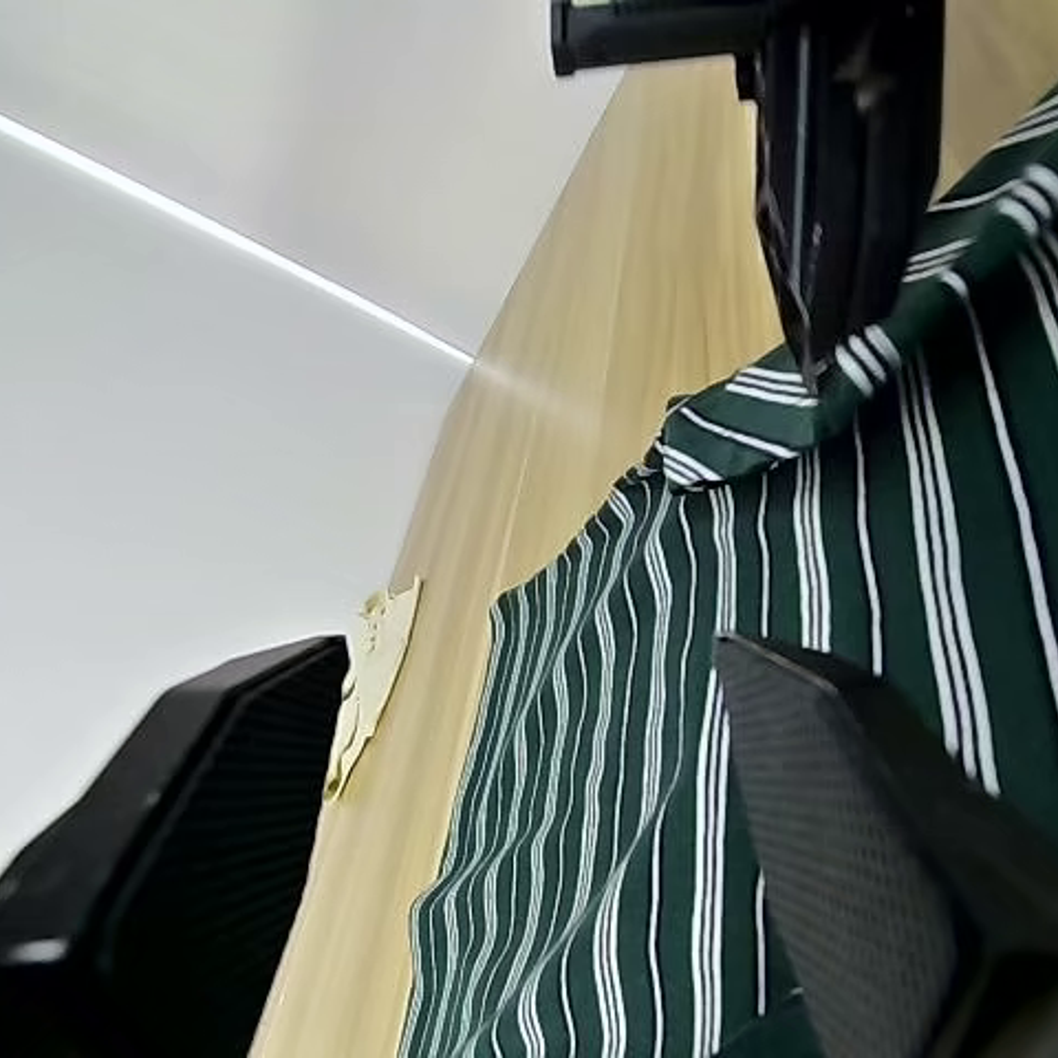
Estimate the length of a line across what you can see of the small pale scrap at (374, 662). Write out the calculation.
Physical size ≈ 22.2 cm
Endpoints: (347, 787), (391, 591)
Size in the image = √((391 - 347)² + (787 - 591)²) = 201 px
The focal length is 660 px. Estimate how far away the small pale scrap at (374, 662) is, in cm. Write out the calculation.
Depth = focal length × physical size / size in the image = 660 × 22.2 / 201 = 72.9 cm
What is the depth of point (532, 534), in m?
0.440
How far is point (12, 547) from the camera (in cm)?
65.1
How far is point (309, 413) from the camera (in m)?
0.854
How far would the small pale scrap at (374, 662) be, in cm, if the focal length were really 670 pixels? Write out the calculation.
Depth = focal length × physical size / size in the image = 670 × 22.2 / 201 = 74.0 cm
